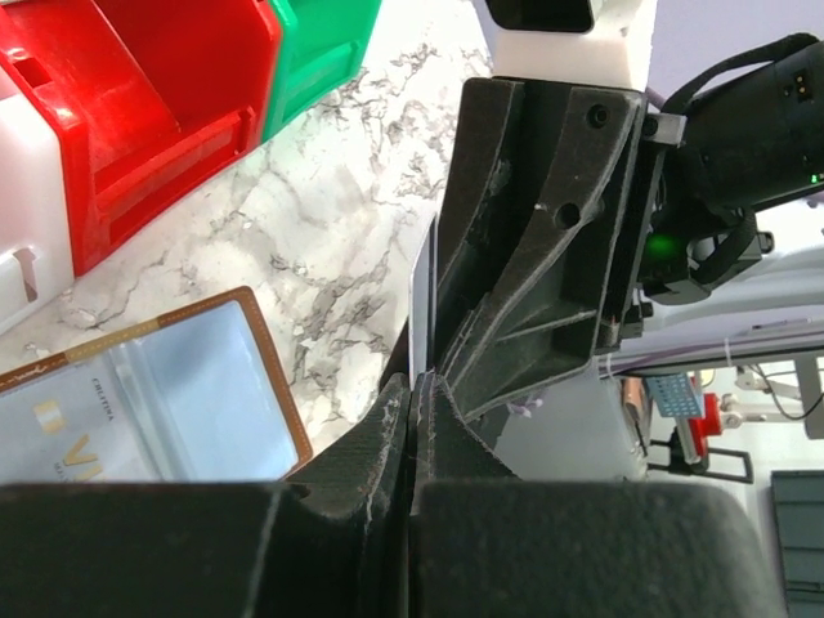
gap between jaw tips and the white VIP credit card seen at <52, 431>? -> 14.6 centimeters
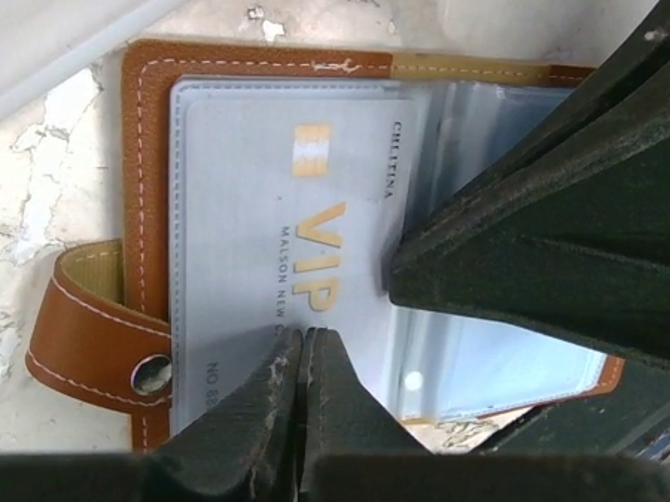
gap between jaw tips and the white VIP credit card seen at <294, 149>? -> 4.5 centimeters
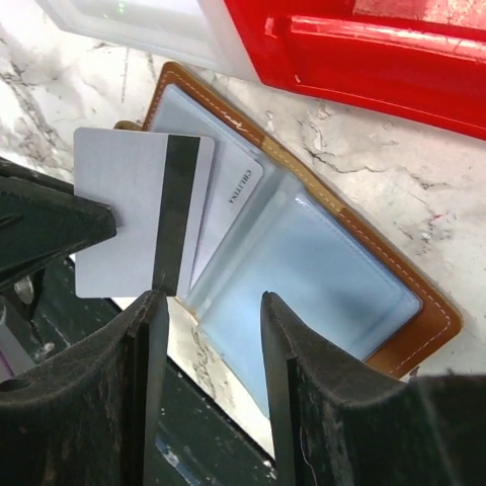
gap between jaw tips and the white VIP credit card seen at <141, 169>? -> 6.4 centimeters
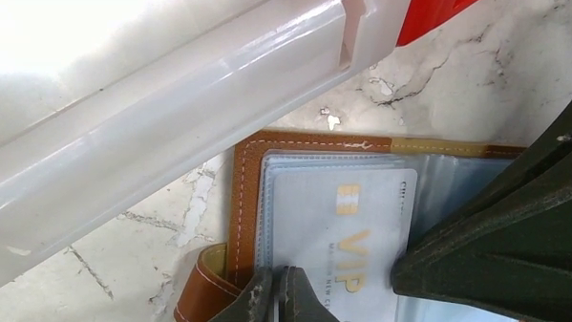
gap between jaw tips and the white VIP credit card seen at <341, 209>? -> 3.2 centimeters
